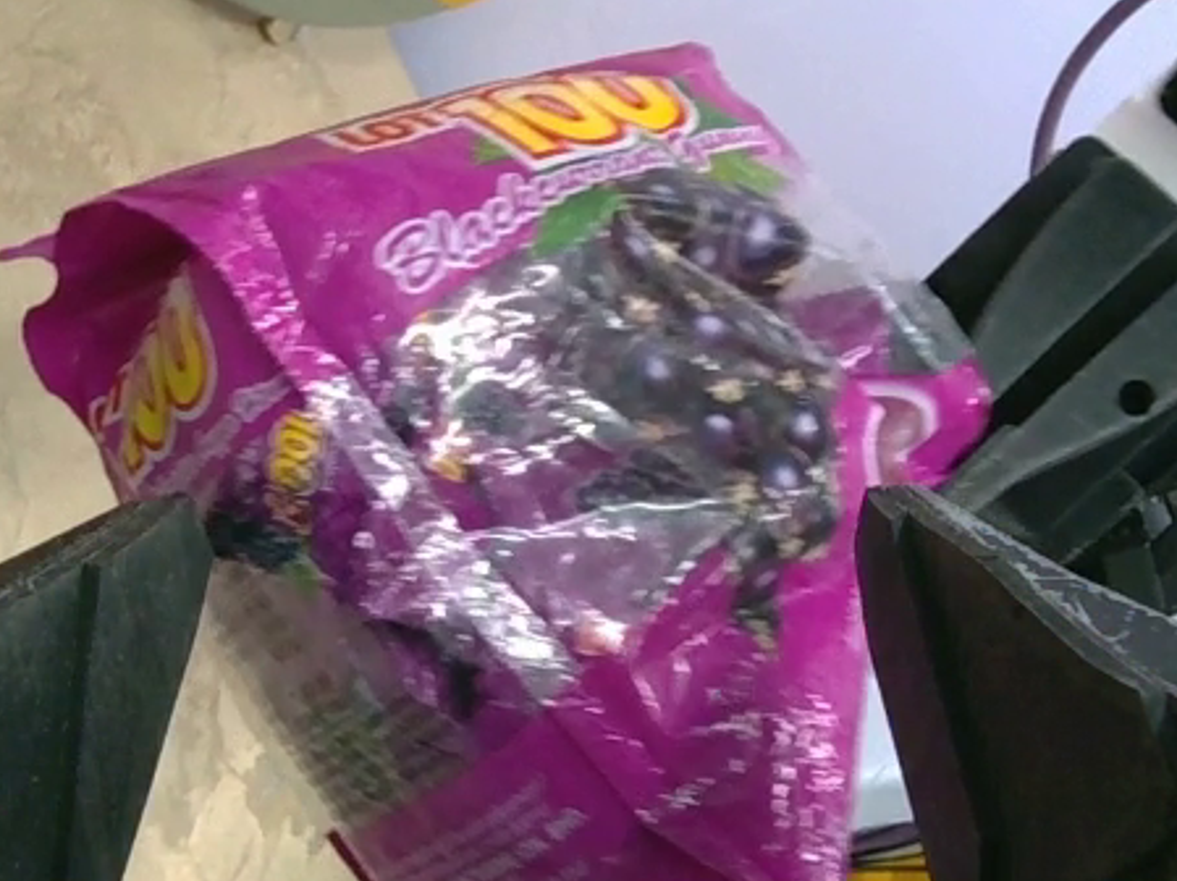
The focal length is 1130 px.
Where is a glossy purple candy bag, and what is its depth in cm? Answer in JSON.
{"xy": [494, 336], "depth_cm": 15.8}
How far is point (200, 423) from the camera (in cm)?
14.5
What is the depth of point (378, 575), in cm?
14.0
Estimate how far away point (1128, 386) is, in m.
0.237
